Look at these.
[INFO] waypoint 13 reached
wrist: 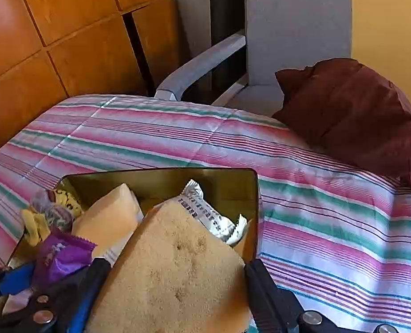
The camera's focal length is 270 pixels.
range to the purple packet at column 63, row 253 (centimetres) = 15.5
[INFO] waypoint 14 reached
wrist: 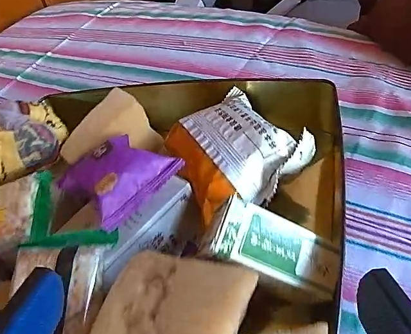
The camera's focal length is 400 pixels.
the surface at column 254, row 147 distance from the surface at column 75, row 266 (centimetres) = 11.9
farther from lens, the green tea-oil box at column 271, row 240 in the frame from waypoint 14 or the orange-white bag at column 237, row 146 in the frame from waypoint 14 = orange-white bag
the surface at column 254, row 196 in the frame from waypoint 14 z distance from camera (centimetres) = 22.0
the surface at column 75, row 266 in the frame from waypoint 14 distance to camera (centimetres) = 18.7
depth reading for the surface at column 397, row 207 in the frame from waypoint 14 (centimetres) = 25.1
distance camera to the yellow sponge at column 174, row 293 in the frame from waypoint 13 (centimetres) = 9.2
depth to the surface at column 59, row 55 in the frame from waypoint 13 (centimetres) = 82.9
